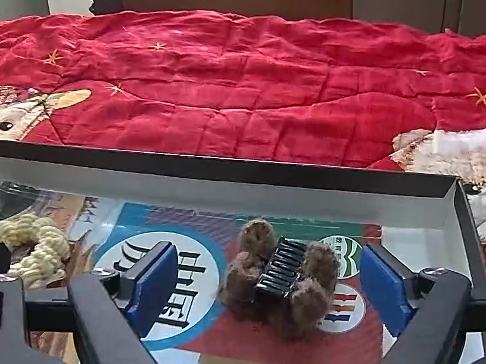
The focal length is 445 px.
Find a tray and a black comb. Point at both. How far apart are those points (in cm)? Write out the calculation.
Tray: pixel (213, 167), depth ≈ 25.8 cm
Black comb: pixel (282, 283), depth ≈ 18.7 cm
Difference in the image plane ≈ 6.0 cm
Depth difference = 25.8 − 18.7 = 7.1 cm
Total distance = √(difference in the image plane² + depth difference²) = √(6.0² + 7.1²) = 9.3 cm
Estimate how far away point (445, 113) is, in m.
0.361
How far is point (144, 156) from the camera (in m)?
0.264
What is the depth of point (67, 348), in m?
0.184
